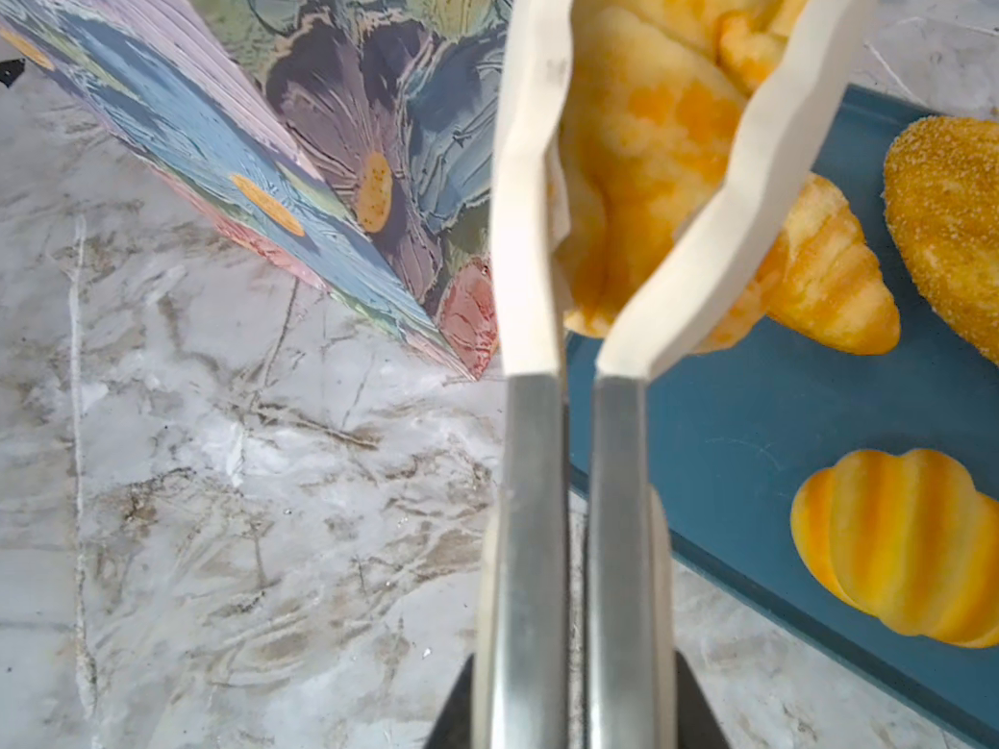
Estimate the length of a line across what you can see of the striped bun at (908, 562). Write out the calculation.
Real size ≈ 6.6 cm
Endpoints: (876, 618), (964, 468)
Size in pixels = √((964 - 876)² + (618 - 468)²) = 174 px
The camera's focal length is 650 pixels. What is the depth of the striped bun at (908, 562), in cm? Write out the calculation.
Distance = focal length · real size / size in pixels = 650 · 6.6 / 174 = 24.7 cm
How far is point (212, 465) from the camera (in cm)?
35.9
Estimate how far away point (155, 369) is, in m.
0.39
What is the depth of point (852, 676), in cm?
27.7
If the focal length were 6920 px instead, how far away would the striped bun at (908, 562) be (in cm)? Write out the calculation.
Distance = focal length · real size / size in pixels = 6920 · 6.6 / 174 = 262.5 cm
